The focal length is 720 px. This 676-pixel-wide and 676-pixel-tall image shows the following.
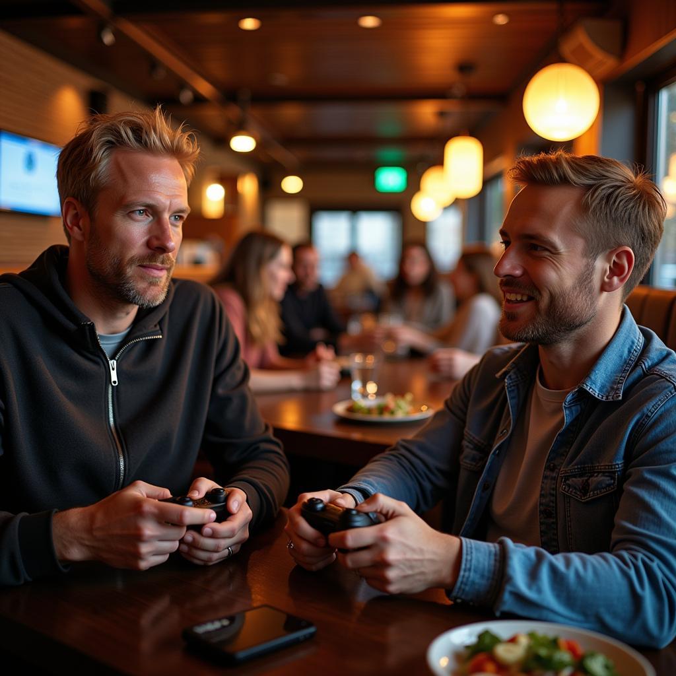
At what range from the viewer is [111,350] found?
159cm

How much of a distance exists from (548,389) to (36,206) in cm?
561

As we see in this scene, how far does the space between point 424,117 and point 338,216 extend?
17.3ft

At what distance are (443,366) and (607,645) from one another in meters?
2.29

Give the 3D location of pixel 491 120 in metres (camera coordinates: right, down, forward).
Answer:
(1.76, -2.49, 8.25)

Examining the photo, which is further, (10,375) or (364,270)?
(364,270)

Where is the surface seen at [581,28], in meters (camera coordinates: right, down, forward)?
(1.37, -1.74, 4.05)

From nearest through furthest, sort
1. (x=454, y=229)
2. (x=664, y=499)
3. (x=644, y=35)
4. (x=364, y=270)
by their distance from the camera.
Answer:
(x=664, y=499) < (x=644, y=35) < (x=364, y=270) < (x=454, y=229)

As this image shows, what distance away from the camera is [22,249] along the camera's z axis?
609 cm

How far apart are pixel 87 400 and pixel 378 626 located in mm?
800

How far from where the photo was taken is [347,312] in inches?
336

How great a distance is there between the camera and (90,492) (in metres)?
1.49

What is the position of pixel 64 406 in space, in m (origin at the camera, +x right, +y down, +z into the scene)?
(-0.55, 0.14, 1.44)

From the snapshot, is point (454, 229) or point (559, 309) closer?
point (559, 309)

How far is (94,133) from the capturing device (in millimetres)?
1562

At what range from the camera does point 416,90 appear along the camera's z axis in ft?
24.1

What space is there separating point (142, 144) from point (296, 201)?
491 inches

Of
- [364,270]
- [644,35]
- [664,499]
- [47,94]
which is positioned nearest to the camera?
[664,499]

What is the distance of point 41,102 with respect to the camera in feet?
20.1

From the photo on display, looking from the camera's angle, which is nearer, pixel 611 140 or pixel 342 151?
pixel 611 140

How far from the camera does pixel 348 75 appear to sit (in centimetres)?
681

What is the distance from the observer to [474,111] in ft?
26.1

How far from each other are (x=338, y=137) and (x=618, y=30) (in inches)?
264
